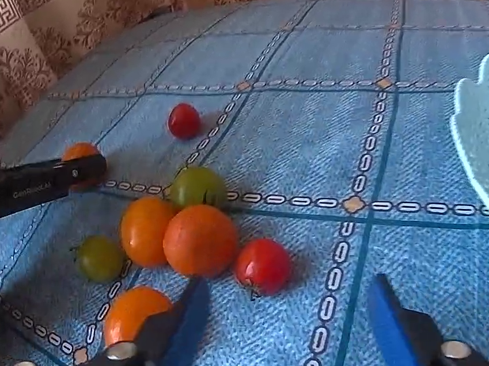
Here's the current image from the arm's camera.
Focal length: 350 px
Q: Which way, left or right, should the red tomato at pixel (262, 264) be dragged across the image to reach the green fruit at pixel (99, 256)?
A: left
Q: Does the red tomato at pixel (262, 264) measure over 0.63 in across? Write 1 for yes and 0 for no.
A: 1
